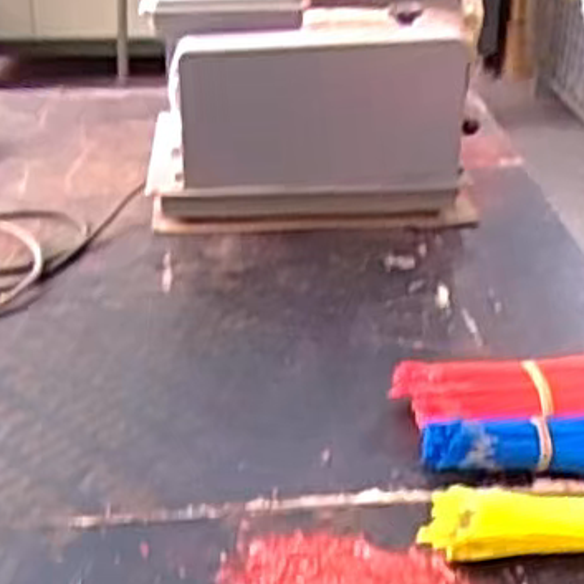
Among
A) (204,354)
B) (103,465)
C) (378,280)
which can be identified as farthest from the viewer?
(378,280)

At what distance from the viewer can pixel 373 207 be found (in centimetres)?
112.1

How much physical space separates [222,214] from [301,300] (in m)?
0.17

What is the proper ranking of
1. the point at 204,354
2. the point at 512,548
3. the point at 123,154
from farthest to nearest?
1. the point at 123,154
2. the point at 204,354
3. the point at 512,548

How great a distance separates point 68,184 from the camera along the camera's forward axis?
1.23m

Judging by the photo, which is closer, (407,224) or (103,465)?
(103,465)

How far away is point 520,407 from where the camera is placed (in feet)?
2.63

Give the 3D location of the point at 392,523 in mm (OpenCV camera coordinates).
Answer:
(70, 159, 736)

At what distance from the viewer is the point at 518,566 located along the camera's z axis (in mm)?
695

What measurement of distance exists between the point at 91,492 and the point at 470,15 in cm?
103.7

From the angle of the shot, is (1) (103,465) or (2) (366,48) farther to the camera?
(2) (366,48)

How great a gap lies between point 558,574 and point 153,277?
508mm

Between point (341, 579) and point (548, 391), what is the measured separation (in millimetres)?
233

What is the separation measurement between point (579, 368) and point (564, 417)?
0.191 ft

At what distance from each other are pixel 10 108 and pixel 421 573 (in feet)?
3.01

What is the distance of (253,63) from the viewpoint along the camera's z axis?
1084mm

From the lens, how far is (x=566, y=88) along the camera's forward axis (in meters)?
2.79

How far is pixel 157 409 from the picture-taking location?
0.84 metres

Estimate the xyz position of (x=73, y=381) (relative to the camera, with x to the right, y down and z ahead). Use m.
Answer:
(-0.179, 0.073, 0.879)

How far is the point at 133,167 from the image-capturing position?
4.228 feet

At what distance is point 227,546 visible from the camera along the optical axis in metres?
0.71

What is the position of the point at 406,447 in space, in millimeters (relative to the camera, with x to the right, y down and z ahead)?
(86, 117, 805)

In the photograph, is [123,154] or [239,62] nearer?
[239,62]
